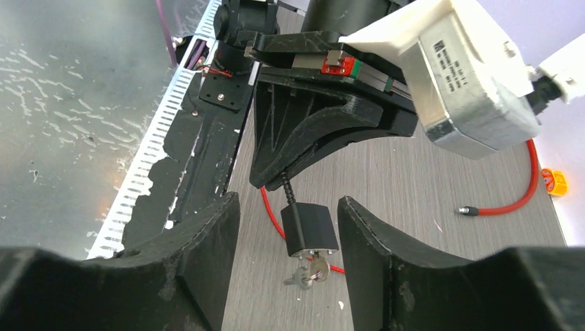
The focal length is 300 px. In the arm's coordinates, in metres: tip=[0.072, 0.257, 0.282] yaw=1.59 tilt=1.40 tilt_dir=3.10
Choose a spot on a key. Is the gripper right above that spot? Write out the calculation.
Key: at (319, 268)
Going straight down, the gripper lands at: (220, 279)
Offset right in the picture: about 0.035 m
Offset up in the picture: about -0.025 m (as if seen from straight overhead; perspective puts the point's pixel above the landing spot)
Picture right, in the arm's axes = (cos(yaw), sin(yaw)) = (cos(1.59), sin(1.59)) = (-0.019, 1.000)
Picture up, in the arm's axes = (-sin(yaw), cos(yaw)) = (-1.000, -0.019)
Move = offset right * picture right + offset up * picture up = 0.035 * (-0.019, 1.000) + (-0.025) * (-1.000, -0.019) = (0.024, 0.035) m
Target = tip + move = (0.072, 0.257) + (0.024, 0.035) = (0.096, 0.292) m
Length of the move = sqrt(0.024^2 + 0.035^2) = 0.042 m
Lined up (within 0.02 m)? 0.042 >= 0.02, so no
